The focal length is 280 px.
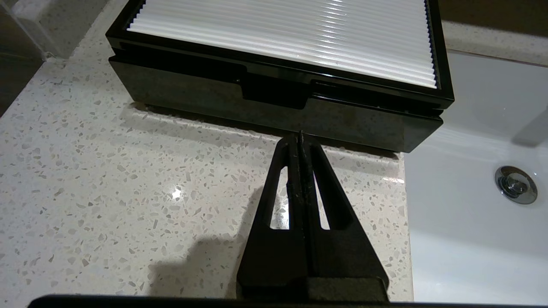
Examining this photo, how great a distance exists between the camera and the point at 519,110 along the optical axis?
1.166 ft

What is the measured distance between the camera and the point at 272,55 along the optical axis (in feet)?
0.56

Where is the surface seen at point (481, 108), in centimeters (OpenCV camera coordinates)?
(27.2, -6.7, 36.1)

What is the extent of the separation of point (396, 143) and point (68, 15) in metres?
0.29

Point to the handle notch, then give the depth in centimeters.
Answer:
(274, 89), 17.8 centimeters

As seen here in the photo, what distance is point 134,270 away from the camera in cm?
16.8

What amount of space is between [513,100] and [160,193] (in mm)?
421

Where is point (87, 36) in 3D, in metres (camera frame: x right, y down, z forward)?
(-0.172, -0.114, 0.254)

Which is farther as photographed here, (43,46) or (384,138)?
(43,46)

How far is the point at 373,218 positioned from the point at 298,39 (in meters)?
0.13

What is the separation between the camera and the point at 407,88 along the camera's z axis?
0.17 m

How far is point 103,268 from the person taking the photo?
16.7 centimetres

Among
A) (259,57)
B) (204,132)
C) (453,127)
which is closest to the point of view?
(259,57)

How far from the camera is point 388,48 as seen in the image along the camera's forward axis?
0.18m

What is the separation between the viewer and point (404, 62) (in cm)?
17.7

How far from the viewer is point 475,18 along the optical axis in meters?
0.32

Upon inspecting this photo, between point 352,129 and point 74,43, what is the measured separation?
0.25 m

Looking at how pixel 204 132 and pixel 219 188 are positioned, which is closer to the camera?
pixel 219 188
